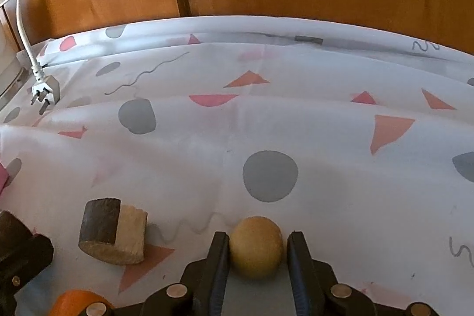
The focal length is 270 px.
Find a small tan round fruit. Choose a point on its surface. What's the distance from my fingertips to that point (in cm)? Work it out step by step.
Where the fingertips would meet: pixel (260, 241), depth: about 12.9 cm
Small tan round fruit: pixel (255, 238), depth: about 10.8 cm
Forward = object depth - fingertip depth = 10.8 - 12.9 = -2.1 cm
Right of the fingertips: about -0.2 cm
Down from the fingertips: about -0.7 cm
Distance = sqrt(forward^2 + right^2 + down^2) = sqrt((-2.1)^2 + (-0.2)^2 + (-0.7)^2) = 2.2 cm
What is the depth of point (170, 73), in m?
0.22
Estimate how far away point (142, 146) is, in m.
0.17
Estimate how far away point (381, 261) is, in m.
0.12
